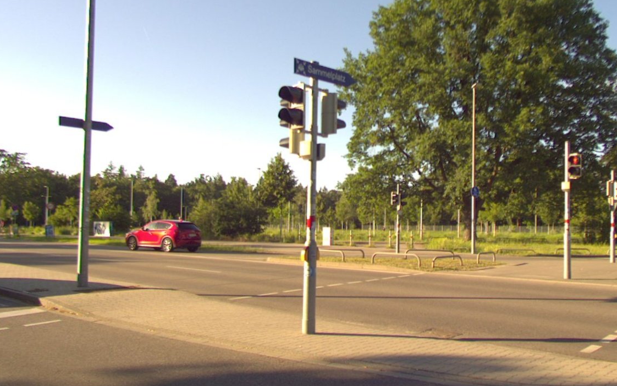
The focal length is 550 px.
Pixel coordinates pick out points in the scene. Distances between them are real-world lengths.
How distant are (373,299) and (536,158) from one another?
2676 cm

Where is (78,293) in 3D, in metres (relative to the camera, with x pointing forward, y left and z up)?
(10.30, 4.22, -1.81)

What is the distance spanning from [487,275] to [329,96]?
30.7 ft

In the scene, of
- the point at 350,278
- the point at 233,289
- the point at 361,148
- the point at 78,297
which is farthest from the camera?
the point at 361,148

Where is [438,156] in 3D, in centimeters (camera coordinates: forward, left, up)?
(3832, -919, 247)

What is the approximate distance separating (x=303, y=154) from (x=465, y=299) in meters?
4.93

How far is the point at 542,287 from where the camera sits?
1175cm

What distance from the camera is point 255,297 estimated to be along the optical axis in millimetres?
10711

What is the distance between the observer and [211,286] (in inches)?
508

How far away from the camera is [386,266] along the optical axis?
56.1 feet

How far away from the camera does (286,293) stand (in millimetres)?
11268

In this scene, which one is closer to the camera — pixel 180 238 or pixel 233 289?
pixel 233 289

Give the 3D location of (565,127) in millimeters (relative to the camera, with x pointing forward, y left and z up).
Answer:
(34982, -16733, 4128)

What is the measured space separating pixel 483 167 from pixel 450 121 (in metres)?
4.83

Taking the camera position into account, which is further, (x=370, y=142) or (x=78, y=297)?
(x=370, y=142)

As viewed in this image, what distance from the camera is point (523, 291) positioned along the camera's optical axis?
37.2 ft

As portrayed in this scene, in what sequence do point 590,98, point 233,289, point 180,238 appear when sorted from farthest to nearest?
1. point 590,98
2. point 180,238
3. point 233,289

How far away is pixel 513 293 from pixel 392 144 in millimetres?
32237

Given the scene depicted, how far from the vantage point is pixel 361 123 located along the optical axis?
40.7 meters

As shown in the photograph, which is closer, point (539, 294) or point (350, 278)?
point (539, 294)

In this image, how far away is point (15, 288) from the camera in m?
11.3

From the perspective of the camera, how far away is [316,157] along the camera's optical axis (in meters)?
7.20

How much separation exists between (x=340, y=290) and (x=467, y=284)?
10.2 feet
